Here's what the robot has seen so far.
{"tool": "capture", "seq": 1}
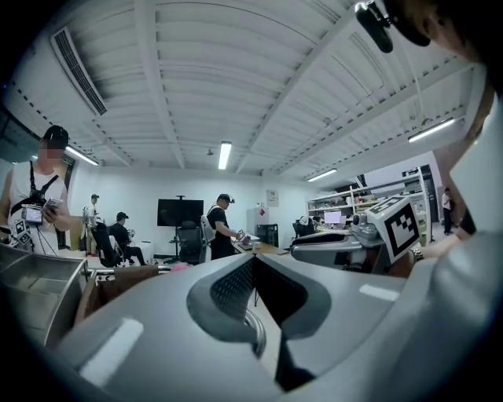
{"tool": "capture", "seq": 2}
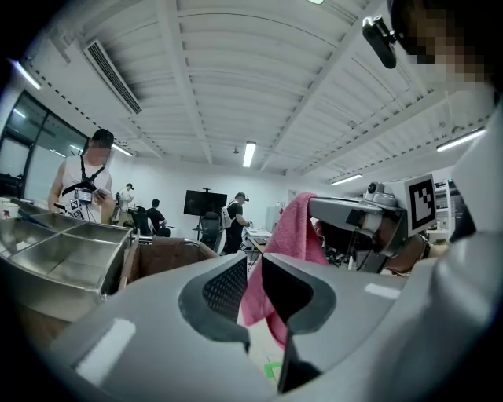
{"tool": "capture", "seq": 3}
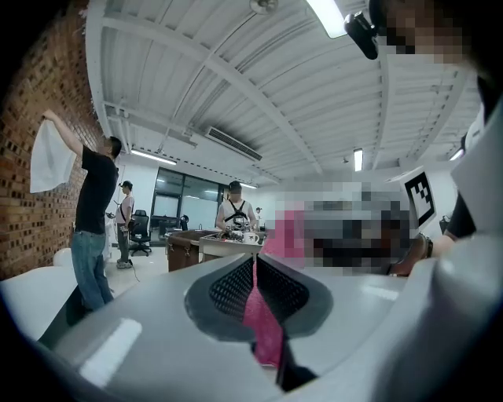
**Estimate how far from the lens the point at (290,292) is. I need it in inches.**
2.6 in

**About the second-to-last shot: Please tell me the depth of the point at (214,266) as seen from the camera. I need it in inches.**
3.0 in

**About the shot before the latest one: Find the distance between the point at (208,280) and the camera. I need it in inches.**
2.4 in

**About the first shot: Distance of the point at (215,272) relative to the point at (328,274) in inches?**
3.0 in

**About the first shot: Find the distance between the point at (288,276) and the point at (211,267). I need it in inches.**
2.2 in

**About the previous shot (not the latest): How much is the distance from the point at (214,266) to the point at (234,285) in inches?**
1.0 in

